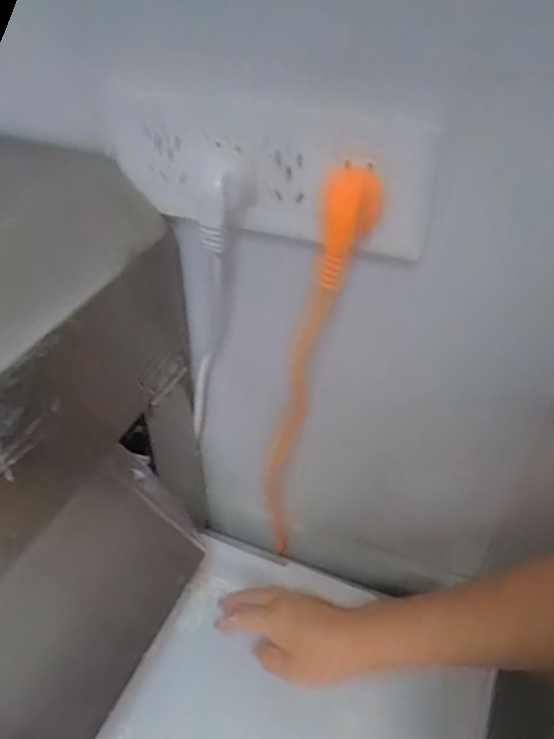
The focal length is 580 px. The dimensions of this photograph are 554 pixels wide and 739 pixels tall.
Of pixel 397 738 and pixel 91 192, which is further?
pixel 397 738

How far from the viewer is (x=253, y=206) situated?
34.9 cm

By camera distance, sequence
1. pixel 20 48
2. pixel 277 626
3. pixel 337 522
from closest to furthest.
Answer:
pixel 20 48, pixel 277 626, pixel 337 522

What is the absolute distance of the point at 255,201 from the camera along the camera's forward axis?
0.35m

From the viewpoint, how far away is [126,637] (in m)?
0.46

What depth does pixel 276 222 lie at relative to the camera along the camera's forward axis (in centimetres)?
35.0

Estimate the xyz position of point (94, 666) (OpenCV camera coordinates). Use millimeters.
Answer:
(-136, 222, 433)

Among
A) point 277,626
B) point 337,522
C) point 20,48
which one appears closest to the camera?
point 20,48

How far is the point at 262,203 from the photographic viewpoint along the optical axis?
345 millimetres

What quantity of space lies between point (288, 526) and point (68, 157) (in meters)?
0.39

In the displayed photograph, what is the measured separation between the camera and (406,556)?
538mm

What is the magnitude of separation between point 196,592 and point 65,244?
1.169 feet

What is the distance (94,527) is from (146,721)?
166 mm

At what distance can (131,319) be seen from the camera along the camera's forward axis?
42.9cm

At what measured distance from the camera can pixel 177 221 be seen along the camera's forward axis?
0.38 m

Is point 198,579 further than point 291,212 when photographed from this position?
Yes

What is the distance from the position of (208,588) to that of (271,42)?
461 millimetres

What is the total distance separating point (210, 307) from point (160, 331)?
4.6cm

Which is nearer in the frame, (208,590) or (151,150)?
(151,150)

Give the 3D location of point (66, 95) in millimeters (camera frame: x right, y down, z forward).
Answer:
(-128, -167, 353)

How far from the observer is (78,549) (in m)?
0.45

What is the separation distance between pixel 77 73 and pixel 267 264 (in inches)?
6.23

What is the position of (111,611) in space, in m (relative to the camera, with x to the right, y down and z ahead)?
(-0.129, 0.189, 0.454)
